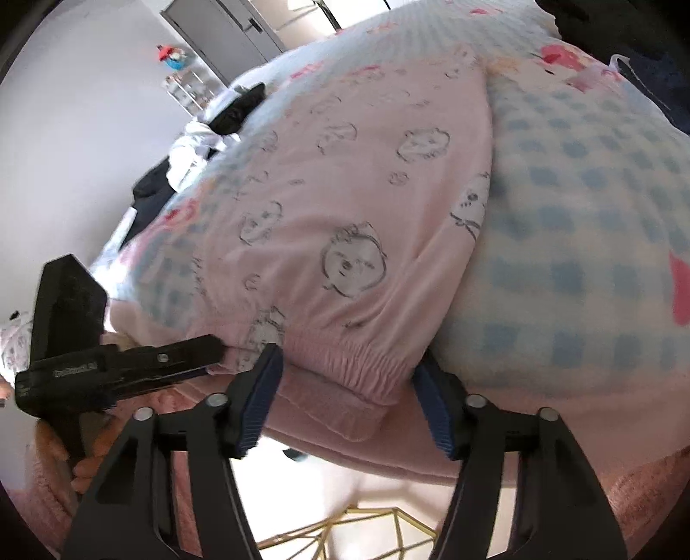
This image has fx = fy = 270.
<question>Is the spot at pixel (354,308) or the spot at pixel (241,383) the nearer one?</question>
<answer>the spot at pixel (241,383)</answer>
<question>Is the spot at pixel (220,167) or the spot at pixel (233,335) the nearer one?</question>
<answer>the spot at pixel (233,335)</answer>
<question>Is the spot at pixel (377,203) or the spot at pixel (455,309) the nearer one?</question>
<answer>the spot at pixel (455,309)</answer>
